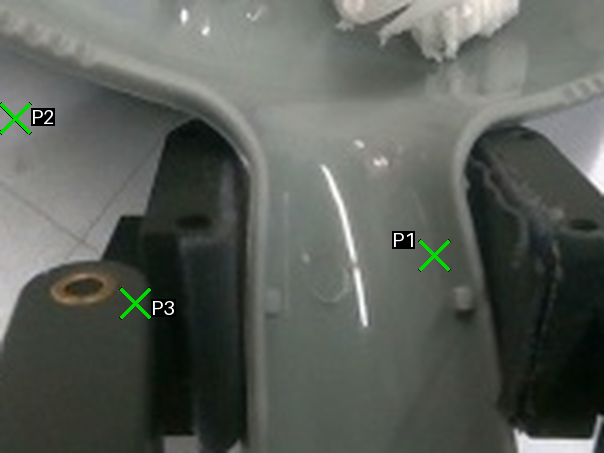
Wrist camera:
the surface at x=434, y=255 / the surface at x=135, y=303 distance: 4 centimeters
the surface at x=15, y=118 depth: 11 centimeters
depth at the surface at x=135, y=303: 8 centimeters
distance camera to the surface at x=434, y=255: 9 centimeters
